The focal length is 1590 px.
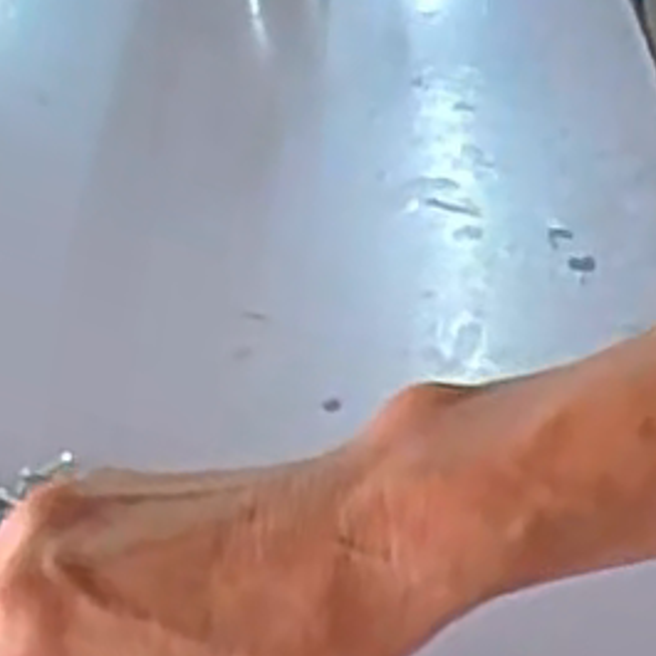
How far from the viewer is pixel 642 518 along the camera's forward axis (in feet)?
1.135

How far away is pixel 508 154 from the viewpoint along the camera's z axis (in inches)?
25.44

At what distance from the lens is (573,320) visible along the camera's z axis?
1.840 ft

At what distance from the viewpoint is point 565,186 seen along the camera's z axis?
2.047 feet

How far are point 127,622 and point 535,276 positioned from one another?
273 millimetres

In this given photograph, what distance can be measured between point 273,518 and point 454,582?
4.2cm

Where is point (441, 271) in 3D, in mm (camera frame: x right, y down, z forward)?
(42, -21, 585)

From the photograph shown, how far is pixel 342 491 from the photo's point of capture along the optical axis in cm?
35.6

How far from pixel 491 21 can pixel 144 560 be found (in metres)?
0.453

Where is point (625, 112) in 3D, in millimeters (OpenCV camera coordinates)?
(126, -91, 665)

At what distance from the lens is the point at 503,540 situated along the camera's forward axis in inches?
13.44

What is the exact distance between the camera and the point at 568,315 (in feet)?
1.848

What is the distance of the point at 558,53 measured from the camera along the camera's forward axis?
2.379 ft

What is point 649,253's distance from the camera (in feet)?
1.908

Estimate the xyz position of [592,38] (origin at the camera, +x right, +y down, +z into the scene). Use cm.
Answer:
(12.5, -13.7, 73.8)
